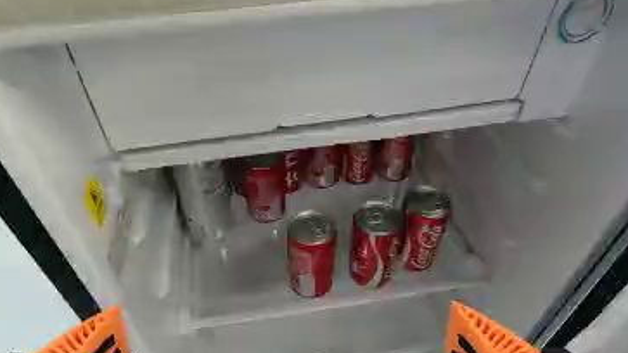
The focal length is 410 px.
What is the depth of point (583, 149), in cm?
35.0
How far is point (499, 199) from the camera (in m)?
0.48
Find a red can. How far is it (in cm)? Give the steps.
Position in the image: (310, 251)
Edge pixels: (288, 254), (333, 254)
Apparent size = 333 - 288 = 45 px
Physical size ≈ 5.1 cm
Distance from the camera = focal length * physical size / apparent size = 410 * 5.1 / 45 = 46.5 cm
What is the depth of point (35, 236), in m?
0.25
